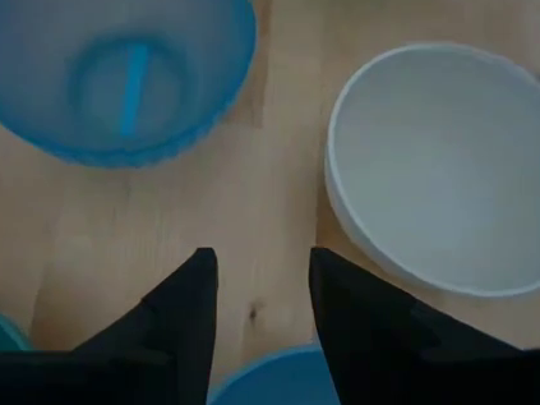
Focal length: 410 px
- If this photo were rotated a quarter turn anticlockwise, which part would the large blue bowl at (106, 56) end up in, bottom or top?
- bottom
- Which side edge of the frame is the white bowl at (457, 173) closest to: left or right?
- right
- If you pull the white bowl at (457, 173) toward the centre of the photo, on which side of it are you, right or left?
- left
